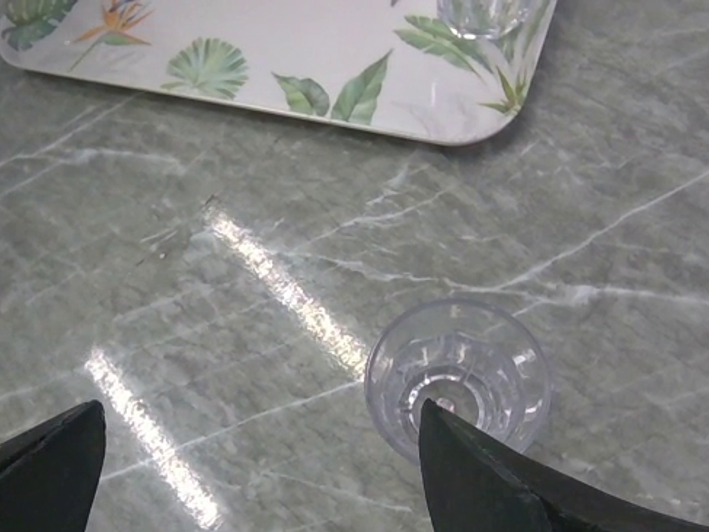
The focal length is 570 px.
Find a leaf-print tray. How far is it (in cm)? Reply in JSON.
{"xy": [360, 64], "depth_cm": 42.1}
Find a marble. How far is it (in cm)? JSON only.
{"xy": [204, 266], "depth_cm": 41.3}
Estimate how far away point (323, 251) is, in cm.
39.5
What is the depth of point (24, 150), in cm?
48.1
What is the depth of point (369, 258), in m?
0.386
